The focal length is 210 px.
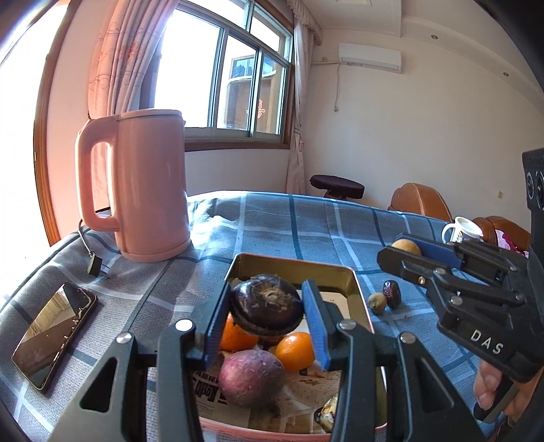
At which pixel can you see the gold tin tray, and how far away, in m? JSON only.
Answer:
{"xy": [292, 269], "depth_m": 0.262}

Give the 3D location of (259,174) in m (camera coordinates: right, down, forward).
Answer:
(-0.062, -0.563, 1.965)

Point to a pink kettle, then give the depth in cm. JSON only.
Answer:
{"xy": [143, 190], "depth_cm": 25.8}

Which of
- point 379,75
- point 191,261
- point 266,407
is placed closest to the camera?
point 266,407

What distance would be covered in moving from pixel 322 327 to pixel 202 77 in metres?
1.572

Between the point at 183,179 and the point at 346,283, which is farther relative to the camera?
the point at 183,179

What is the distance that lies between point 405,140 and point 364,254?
7.922 feet

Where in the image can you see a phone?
(54, 333)

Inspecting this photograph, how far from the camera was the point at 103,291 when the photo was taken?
20.9 centimetres

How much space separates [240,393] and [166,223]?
0.860 ft

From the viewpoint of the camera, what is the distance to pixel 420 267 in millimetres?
100

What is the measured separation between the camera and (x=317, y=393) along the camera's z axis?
5.51 inches

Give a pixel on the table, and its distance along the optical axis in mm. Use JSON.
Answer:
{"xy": [279, 221], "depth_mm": 419}

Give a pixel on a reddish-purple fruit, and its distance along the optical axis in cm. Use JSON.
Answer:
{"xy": [252, 377], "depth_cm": 11.4}

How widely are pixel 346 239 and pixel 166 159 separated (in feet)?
1.194

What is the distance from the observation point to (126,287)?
8.93 inches

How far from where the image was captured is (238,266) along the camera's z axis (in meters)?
0.262

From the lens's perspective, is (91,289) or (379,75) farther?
(379,75)

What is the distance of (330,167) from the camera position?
97.29 inches

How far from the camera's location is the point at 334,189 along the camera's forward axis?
79.95 inches

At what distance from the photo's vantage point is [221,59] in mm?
1095

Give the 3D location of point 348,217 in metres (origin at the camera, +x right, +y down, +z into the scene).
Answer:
(0.188, -0.035, 0.448)
